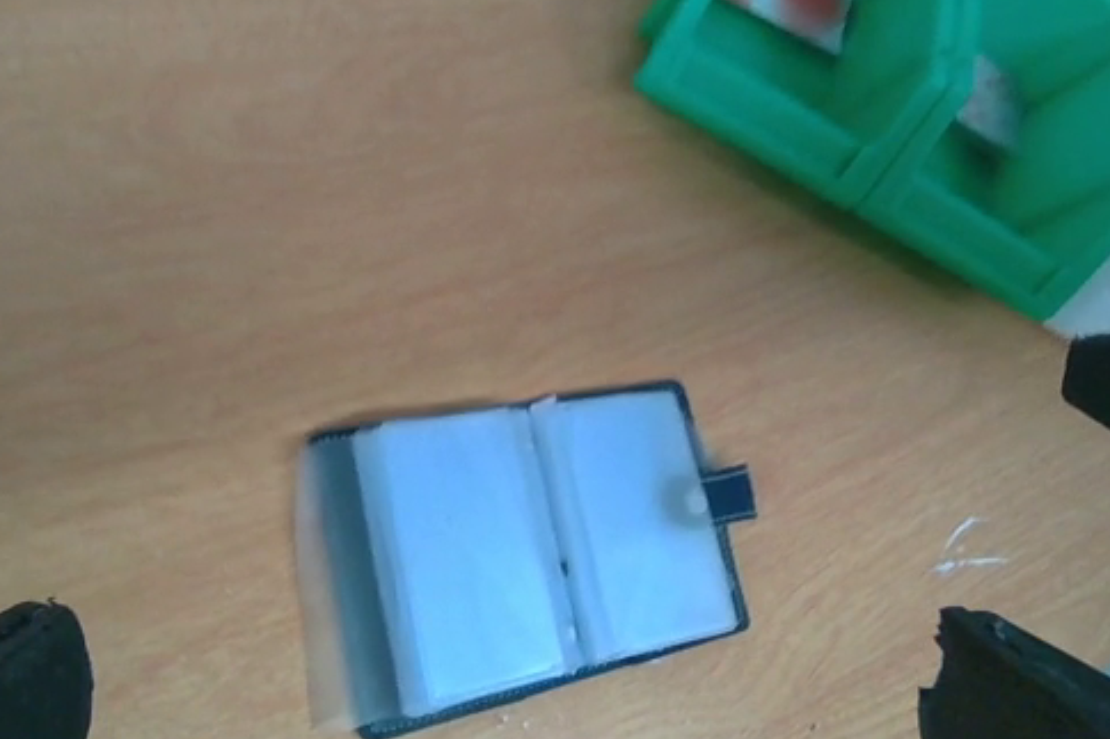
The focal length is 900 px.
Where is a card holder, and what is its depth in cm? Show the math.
Position in the image: (497, 554)
Endpoints: (505, 405), (544, 689)
Span in the image = sqrt((544 - 505)^2 + (689 - 405)^2) = 287 px
Physical span: about 10.0 cm
Distance from the camera = focal length * physical span / span in the image = 900 * 10.0 / 287 = 31.4 cm
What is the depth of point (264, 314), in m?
0.321
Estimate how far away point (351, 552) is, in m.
0.300
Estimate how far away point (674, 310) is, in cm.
39.0
